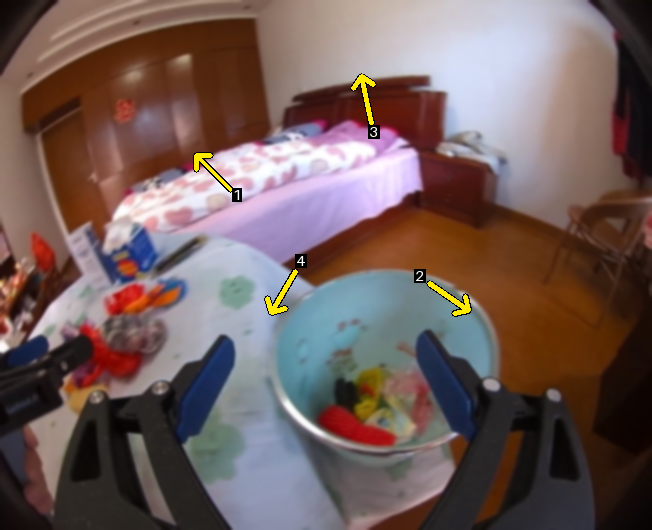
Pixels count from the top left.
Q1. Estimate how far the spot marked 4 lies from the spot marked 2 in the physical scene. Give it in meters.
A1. approximately 0.22 meters

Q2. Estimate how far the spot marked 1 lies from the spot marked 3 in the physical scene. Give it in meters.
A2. approximately 2.35 meters

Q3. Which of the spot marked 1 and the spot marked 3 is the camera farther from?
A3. the spot marked 1

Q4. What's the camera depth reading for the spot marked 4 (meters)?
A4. approximately 0.27 meters

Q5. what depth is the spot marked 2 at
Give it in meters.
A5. approximately 0.24 meters

